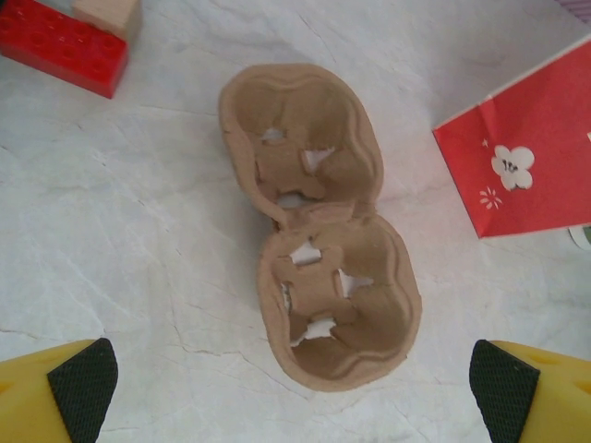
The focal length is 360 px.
[request] If a box is put right beside the wooden block at pixel (117, 17) on its left-hand side in the picture, is it horizontally closer to the brown moulded-pulp two-cup carrier than the wooden block at pixel (117, 17) is?
[reply] no
[request] If this photo were rotated 180 degrees, which would then sit nearer the bottom edge, the brown moulded-pulp two-cup carrier or the wooden block at pixel (117, 17)?
[reply] the wooden block
[request] In the camera image, which way should you not move to go from the wooden block at pixel (117, 17) toward the brown moulded-pulp two-cup carrier, right or left?
[reply] left
